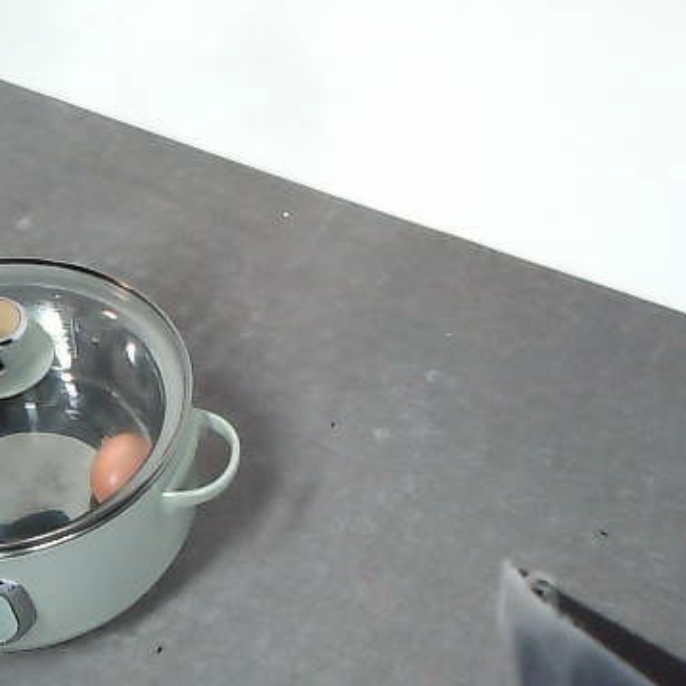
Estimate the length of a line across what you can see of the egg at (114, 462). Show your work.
Real size: about 4.8 cm
Endpoints: (91, 486), (141, 435)
Apparent size = sqrt((141 - 91)^2 + (486 - 435)^2) = 71 px
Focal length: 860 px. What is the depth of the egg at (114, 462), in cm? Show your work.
Distance from the camera = focal length * real size / apparent size = 860 * 4.8 / 71 = 58.1 cm
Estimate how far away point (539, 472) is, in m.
0.689
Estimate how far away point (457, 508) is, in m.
0.663
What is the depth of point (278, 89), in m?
0.850
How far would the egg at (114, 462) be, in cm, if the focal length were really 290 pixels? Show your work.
Distance from the camera = focal length * real size / apparent size = 290 * 4.8 / 71 = 19.6 cm
